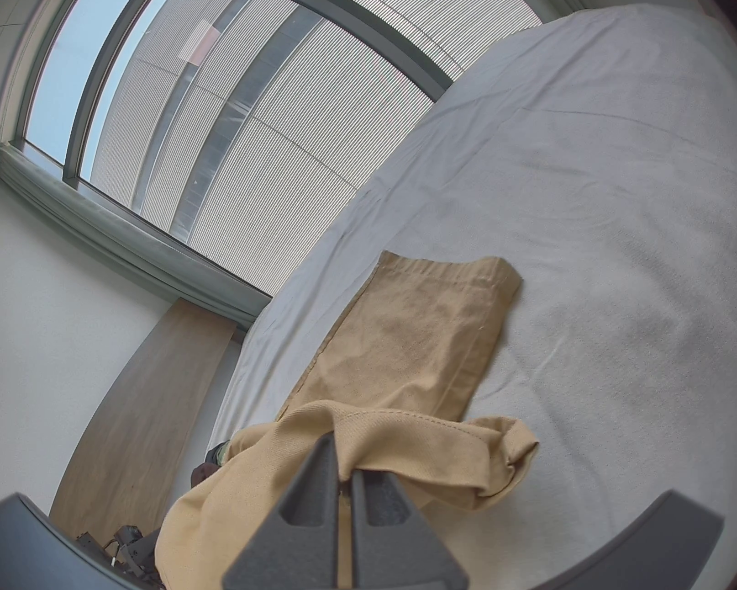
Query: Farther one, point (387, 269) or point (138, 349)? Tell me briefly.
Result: point (138, 349)
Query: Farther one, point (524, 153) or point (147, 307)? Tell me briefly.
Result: point (147, 307)
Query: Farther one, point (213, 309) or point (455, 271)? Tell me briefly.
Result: point (213, 309)
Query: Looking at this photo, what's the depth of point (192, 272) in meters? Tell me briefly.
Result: Looks like 1.04 meters.
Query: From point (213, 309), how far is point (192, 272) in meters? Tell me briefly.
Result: My estimate is 0.25 meters.
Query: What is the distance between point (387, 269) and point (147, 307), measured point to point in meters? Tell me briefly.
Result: ~1.39 meters
